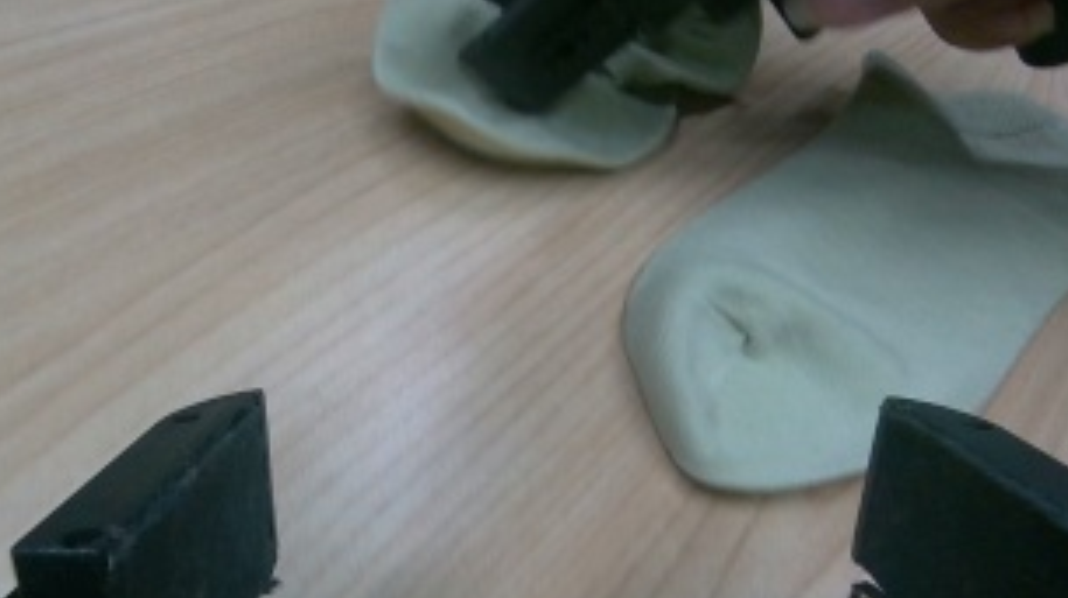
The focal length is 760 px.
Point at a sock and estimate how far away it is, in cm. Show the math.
Location: (859, 285)
Edges: (783, 165), (990, 392)
Apparent size = √((990 − 783)² + (392 − 165)²) = 307 px
Actual size ≈ 8.0 cm
Depth = focal length × actual size / apparent size = 760 × 8.0 / 307 = 19.8 cm
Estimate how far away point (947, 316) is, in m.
0.180
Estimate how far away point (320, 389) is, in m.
0.144
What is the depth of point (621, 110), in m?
0.206
